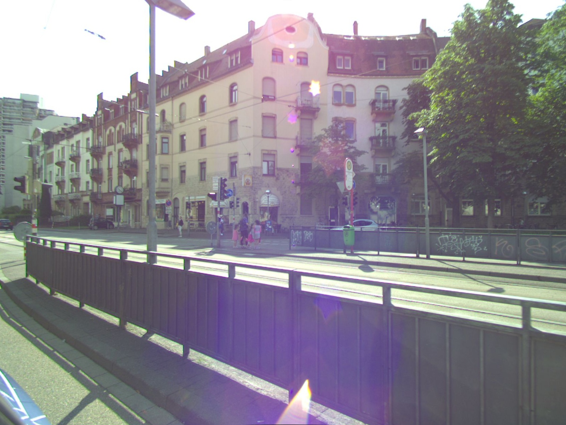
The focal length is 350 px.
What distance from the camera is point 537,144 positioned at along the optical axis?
60.6ft

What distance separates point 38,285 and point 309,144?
93.3 feet

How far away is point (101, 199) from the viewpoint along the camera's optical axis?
54672mm

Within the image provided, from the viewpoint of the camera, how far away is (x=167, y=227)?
42.4 meters

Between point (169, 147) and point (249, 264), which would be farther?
point (169, 147)

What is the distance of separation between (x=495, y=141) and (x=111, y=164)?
49.9 meters

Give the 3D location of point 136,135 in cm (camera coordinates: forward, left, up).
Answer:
(4713, 1943, 987)

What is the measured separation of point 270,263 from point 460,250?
5901 millimetres

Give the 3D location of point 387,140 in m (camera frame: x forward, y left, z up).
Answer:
(34.31, -10.21, 6.84)

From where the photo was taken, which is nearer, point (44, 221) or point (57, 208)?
point (44, 221)

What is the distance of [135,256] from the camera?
13843mm

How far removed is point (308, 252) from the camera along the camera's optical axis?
553 inches

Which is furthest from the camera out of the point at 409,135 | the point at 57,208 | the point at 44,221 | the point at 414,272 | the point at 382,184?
the point at 57,208

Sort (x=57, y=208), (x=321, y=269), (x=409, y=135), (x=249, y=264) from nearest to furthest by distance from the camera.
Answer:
(x=321, y=269) < (x=249, y=264) < (x=409, y=135) < (x=57, y=208)

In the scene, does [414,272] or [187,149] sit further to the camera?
[187,149]

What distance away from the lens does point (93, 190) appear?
187ft

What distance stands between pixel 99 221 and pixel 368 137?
1389 inches

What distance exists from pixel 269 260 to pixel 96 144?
54.2 m

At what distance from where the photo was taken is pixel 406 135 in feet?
101

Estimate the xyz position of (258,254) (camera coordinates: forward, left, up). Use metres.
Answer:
(13.97, 0.96, -1.60)

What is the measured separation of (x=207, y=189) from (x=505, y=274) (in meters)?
31.4

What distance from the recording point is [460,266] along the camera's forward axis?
9259mm

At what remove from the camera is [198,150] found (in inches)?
1482
